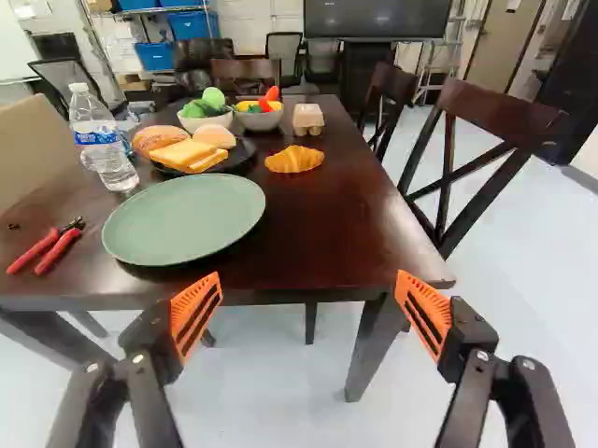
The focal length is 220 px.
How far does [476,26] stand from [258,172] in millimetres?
4912

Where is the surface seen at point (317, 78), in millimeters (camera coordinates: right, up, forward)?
(129, 2169, 3129)

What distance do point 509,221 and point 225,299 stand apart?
1.83 m

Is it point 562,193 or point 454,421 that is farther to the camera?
point 562,193

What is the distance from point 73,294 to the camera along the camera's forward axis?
0.868 ft

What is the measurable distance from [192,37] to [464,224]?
3405 mm

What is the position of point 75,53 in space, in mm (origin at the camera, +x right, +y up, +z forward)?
(-3423, 2640, 3093)

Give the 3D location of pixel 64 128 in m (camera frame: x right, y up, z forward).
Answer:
(-0.852, 0.366, 0.750)

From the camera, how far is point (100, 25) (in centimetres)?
254.2

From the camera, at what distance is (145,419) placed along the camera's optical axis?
0.269 ft

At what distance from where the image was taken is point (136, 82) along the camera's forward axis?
116.99 inches

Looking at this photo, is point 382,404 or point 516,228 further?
point 516,228

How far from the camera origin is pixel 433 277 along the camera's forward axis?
28.3cm

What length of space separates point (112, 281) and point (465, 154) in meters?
2.91

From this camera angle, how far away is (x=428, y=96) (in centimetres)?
377.7

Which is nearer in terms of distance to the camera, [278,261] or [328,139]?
[278,261]

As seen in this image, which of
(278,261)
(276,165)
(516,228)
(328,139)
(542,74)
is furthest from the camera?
(542,74)

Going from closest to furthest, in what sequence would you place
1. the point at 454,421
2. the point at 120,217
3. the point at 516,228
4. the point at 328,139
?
the point at 454,421 < the point at 120,217 < the point at 328,139 < the point at 516,228

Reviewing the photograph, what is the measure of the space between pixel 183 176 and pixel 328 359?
0.77m

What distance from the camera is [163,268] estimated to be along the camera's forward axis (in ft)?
0.97

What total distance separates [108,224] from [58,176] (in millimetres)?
330

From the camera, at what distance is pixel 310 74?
3.09 meters

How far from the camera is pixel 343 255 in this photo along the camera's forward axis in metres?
0.31
